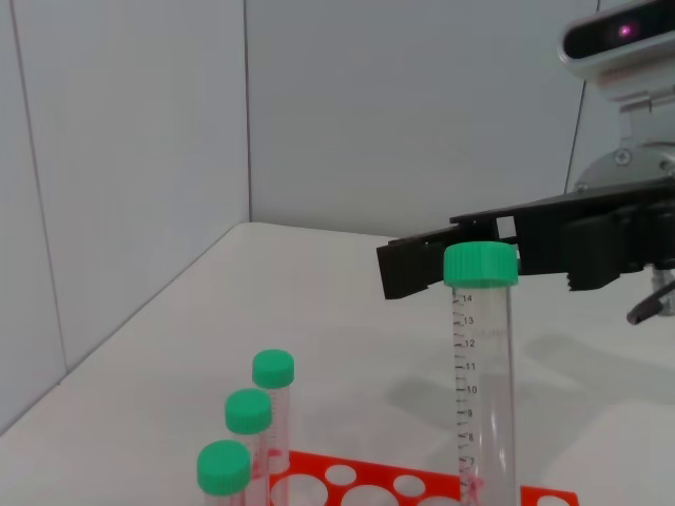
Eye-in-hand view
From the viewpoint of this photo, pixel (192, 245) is 67.1cm away.
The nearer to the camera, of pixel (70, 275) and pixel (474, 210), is pixel (70, 275).
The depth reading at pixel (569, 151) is 69.9cm.
